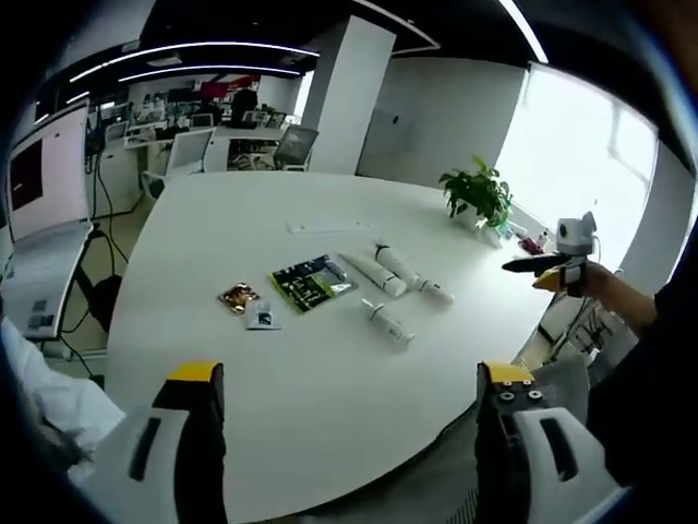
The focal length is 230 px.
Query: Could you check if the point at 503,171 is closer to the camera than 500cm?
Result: Yes
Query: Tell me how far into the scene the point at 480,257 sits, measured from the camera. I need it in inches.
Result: 32.1in
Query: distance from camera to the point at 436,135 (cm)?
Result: 261.8cm
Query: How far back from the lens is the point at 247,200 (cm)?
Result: 70.3cm
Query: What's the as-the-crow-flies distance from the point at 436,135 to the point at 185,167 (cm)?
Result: 290.1cm
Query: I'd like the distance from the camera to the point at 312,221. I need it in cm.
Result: 68.8cm
